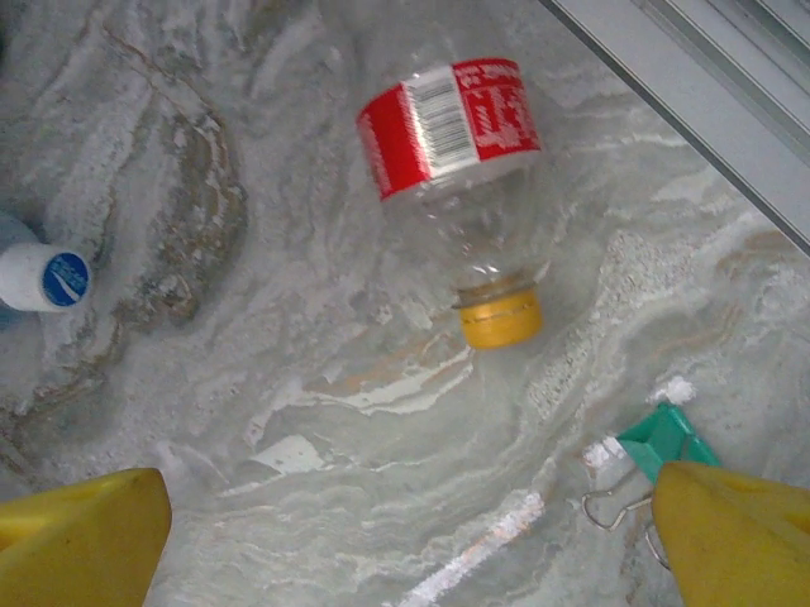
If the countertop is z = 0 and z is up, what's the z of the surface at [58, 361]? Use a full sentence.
The surface at [58, 361] is 0.0 cm above the countertop.
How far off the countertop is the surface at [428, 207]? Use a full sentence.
Measured up from the countertop, the surface at [428, 207] is at 4.9 cm.
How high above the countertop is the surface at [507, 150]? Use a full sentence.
The surface at [507, 150] is 5.1 cm above the countertop.
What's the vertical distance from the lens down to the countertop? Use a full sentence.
The camera is 22.0 cm above the countertop.
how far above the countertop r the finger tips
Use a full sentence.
To bring its tips level with the countertop, the hand must descend 13.4 cm.
